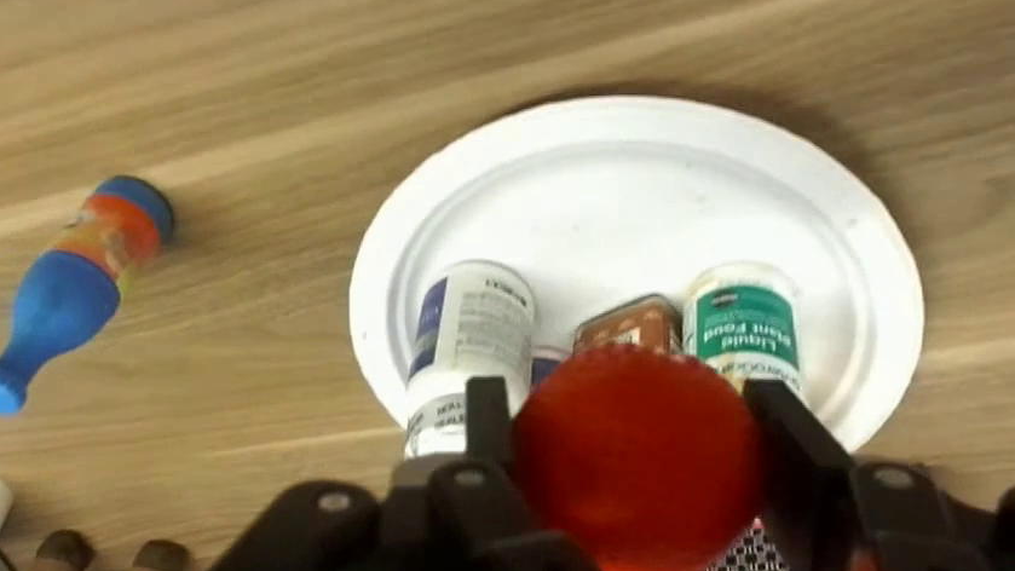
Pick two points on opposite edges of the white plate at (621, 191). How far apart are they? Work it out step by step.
True size ~ 20.1 cm
Opposite edges: (359, 250), (920, 281)
Size in the image = sqrt((920 - 359)**2 + (281 - 250)**2) = 562 px
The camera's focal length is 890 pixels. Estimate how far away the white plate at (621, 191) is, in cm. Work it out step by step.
Depth = focal length * true size / size in the image = 890 * 20.1 / 562 = 31.8 cm
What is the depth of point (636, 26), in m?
0.285
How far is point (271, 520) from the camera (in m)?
0.114
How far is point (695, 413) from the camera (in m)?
0.147
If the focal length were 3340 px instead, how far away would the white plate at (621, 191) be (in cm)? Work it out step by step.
Depth = focal length * true size / size in the image = 3340 * 20.1 / 562 = 119.5 cm
